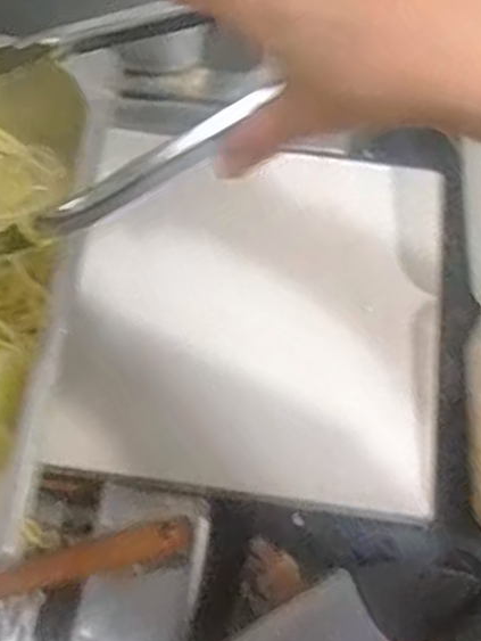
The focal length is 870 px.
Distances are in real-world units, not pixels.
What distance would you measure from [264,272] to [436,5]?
348 millimetres

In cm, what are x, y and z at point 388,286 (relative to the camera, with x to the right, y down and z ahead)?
(10.0, -2.3, 58.6)

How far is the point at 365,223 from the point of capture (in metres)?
0.602

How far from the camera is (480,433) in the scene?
55.0 centimetres

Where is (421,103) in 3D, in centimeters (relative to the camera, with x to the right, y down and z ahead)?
(5.7, -6.8, 27.0)

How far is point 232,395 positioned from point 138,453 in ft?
0.236

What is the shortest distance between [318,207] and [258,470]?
0.192 m

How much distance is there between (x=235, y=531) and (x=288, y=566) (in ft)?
0.126

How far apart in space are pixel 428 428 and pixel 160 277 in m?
0.202

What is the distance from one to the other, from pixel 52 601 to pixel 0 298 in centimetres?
19.3

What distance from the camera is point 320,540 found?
0.534 meters

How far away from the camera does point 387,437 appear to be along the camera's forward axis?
0.543 m

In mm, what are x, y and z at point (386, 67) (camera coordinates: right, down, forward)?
(45, -79, 269)

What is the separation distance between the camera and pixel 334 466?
539mm

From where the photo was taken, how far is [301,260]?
1.968 ft

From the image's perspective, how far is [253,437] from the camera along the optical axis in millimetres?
549

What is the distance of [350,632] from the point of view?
471mm

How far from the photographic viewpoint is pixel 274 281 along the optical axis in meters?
0.595
